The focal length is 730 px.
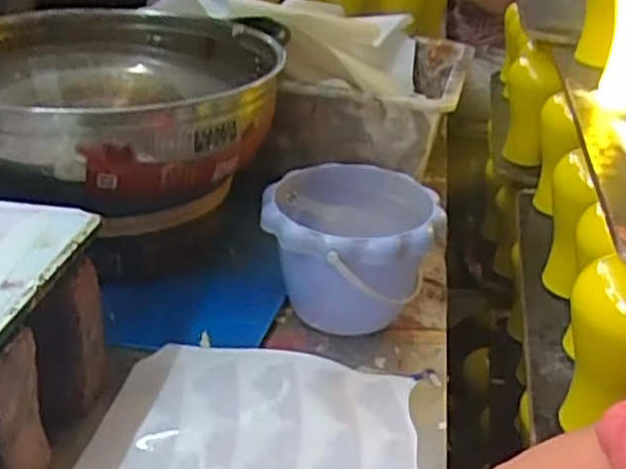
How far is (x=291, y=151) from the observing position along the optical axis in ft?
3.067

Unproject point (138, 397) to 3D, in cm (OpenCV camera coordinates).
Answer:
(-14.4, 13.6, 61.7)

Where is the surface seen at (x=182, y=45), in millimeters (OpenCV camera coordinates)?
(-153, -223, 871)

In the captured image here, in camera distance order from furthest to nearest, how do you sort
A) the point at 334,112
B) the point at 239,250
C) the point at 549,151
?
1. the point at 549,151
2. the point at 334,112
3. the point at 239,250

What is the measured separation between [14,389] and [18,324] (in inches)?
1.52

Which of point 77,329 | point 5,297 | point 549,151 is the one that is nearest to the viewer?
point 5,297

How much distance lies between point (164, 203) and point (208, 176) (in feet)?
0.152

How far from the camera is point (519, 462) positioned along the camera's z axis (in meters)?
0.357

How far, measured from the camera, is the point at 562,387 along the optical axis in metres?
0.725

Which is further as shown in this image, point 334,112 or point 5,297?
point 334,112

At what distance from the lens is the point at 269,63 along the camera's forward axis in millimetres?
789

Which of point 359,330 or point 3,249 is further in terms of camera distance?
point 359,330

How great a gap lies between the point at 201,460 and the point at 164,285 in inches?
8.95

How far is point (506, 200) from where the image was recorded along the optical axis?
4.389 ft

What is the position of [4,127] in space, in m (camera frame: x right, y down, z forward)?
(-0.233, -0.081, 0.568)

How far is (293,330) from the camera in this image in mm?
658

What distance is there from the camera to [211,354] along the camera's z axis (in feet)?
2.025

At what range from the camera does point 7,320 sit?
0.445 meters

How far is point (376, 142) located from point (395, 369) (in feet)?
1.164

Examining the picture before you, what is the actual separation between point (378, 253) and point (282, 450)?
0.547ft

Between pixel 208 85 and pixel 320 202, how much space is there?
10.09 inches

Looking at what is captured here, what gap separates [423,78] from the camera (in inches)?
43.91

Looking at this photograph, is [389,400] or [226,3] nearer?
[389,400]
